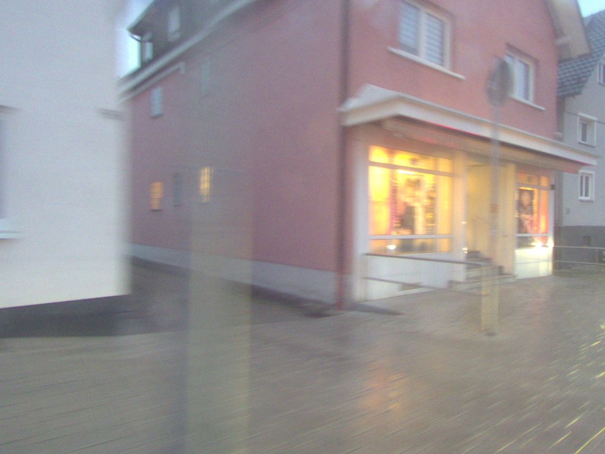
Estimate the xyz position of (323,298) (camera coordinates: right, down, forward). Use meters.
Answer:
(0.42, 1.37, 8.88)

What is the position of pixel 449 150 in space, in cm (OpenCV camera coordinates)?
(327, -164, 987)

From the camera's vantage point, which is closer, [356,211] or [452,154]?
[356,211]

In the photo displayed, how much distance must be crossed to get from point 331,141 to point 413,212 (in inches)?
88.8

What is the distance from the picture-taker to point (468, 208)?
12257 mm

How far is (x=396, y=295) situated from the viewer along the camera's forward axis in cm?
869

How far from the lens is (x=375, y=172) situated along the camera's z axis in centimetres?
837

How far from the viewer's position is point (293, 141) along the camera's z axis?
9.65m

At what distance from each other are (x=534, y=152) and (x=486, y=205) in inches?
70.4

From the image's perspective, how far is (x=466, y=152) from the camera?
9816 millimetres

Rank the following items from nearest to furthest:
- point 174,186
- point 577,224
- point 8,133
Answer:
point 8,133 → point 174,186 → point 577,224

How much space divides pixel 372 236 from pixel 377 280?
2.66 ft

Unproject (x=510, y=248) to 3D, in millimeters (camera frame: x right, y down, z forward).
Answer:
(5414, 541, 11503)

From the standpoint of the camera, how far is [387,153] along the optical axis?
28.5 ft

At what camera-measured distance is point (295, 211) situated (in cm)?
962

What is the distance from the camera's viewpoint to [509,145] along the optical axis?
10.0 m

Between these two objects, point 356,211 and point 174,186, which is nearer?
point 356,211

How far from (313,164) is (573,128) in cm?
1442

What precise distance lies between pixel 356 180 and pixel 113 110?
4358mm

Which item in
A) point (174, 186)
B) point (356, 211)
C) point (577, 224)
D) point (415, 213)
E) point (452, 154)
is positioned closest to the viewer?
point (356, 211)

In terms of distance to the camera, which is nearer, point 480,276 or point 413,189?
point 413,189

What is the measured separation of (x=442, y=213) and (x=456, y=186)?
2.15ft

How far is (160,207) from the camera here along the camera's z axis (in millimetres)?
15645
